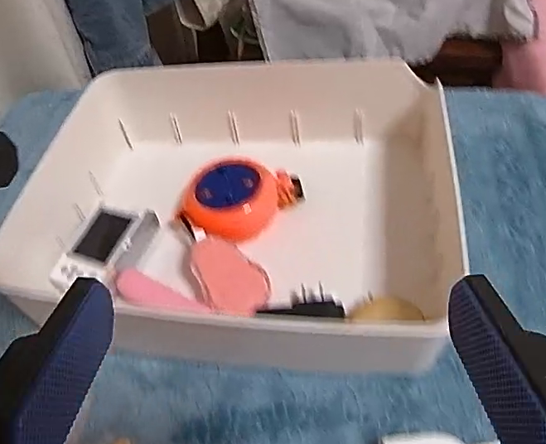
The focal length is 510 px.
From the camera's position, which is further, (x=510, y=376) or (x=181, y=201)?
(x=181, y=201)

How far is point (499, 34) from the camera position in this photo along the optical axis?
0.814 meters

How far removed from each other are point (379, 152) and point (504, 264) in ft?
0.513

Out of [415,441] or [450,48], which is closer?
[415,441]

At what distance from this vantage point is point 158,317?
0.287 metres

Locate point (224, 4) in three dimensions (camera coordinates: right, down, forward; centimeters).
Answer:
(-9.9, -42.9, 95.0)

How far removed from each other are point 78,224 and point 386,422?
298 mm

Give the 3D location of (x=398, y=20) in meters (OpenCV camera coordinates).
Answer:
(0.225, -0.356, 0.845)

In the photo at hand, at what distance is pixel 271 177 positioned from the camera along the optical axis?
410 millimetres

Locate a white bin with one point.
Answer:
[441,189]

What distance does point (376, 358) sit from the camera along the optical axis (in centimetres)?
29.6

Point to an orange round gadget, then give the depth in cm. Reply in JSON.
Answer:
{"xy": [234, 194], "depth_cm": 39.9}

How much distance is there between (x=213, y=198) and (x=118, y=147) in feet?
0.502

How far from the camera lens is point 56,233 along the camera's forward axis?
0.397m

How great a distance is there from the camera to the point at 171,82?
0.451 meters

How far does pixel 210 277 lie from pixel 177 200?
11.0cm

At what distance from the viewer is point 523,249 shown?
14.41 inches

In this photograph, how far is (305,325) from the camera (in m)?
0.265
